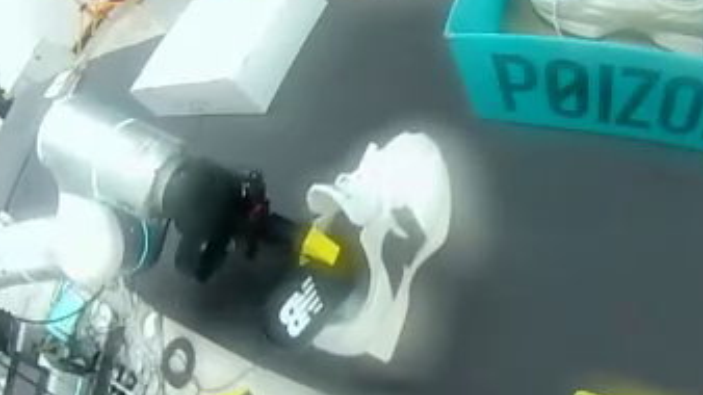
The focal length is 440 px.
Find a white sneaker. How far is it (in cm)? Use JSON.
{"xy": [394, 198], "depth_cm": 47.9}
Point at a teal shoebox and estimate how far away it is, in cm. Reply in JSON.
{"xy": [606, 88], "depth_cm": 43.4}
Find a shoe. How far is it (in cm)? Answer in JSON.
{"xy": [647, 1], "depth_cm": 45.9}
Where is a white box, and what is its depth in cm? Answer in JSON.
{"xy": [227, 57], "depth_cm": 67.3}
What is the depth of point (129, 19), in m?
3.278
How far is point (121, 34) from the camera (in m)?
3.198
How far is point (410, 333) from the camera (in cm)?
50.2
